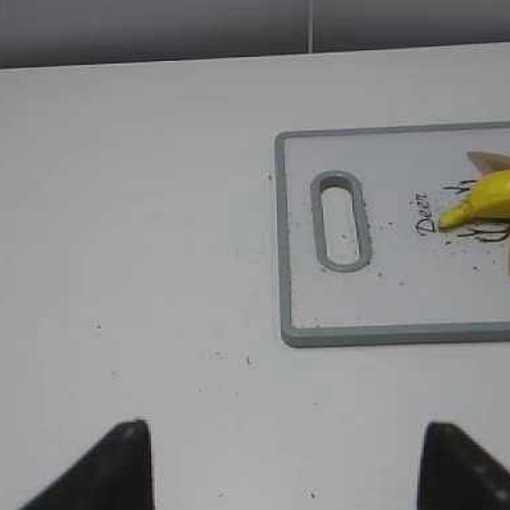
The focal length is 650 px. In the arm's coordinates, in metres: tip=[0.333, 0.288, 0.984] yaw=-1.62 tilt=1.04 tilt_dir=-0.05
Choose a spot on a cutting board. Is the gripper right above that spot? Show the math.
Cutting board: at (304, 284)
Going straight down, the gripper lands: below the image
Error right in the image ≈ 0.017 m
Error up in the image ≈ 0.242 m
Image right, in the arm's axes = (cos(yaw), sin(yaw)) = (cos(-1.62), sin(-1.62)) = (-0.049, -0.999)
Image up, in the arm's axes = (-sin(yaw), cos(yaw)) = (0.999, -0.049)
Move = error right × image right + error up × image up = 0.017 × (-0.049, -0.999) + 0.242 × (0.999, -0.049) = (0.241, -0.029) m
Goal = tip + move = (0.333, 0.288) + (0.241, -0.029) = (0.574, 0.259) m
Distance to move = √(0.241² + (-0.029)²) = 0.243 m
Lined up (within 0.02 m)? 0.243 ≥ 0.02, so no
